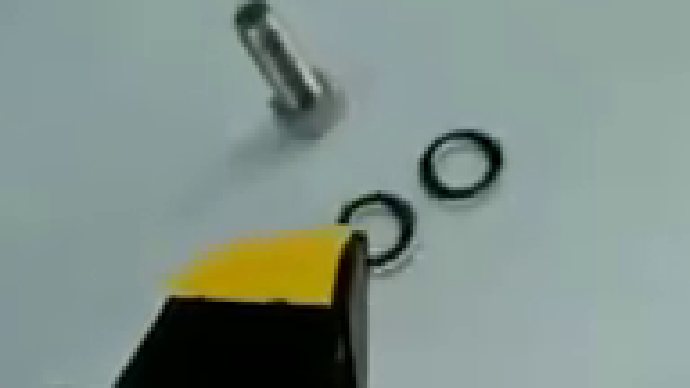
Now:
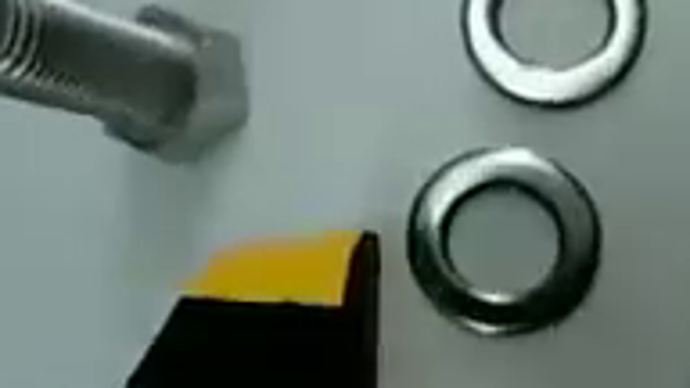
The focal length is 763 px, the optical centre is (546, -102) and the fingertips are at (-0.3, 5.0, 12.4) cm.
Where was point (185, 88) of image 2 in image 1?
[308, 104]
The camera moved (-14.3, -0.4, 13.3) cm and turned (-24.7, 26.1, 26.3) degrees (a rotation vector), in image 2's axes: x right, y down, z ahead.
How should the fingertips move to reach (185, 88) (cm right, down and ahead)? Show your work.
In image 1: (308, 104)
Lens distortion: too large to triangulate
Depth by eye ~ 13.1 cm
Right of the camera ~ -6.9 cm
Down from the camera ~ 3.6 cm
From the fingertips = (right, down, depth) - fingertips = (-6.9, 3.6, 13.1) - (-0.3, 5.0, 12.4) = (-6.6, -1.4, 0.7) cm
If I closed now, would that point be between the fingertips? no
